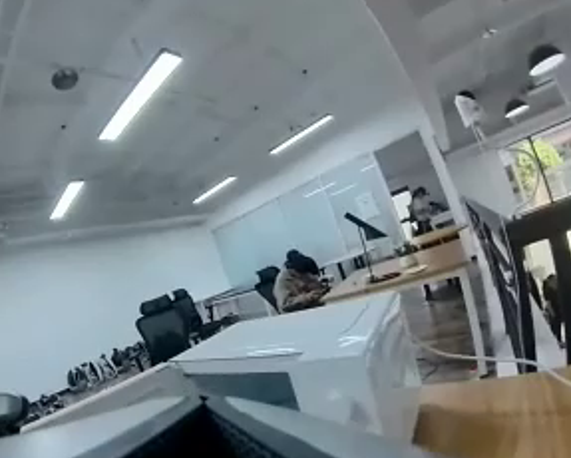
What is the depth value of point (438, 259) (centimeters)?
The depth is 204.5cm.

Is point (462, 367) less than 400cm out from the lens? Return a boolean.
true

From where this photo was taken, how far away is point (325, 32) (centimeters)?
Maybe 375.3cm.

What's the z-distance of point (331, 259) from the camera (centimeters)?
Roughly 563.8cm from the viewpoint.

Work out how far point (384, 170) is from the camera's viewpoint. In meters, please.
Maybe 5.739m.

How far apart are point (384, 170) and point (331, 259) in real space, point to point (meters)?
My estimate is 1.956m.

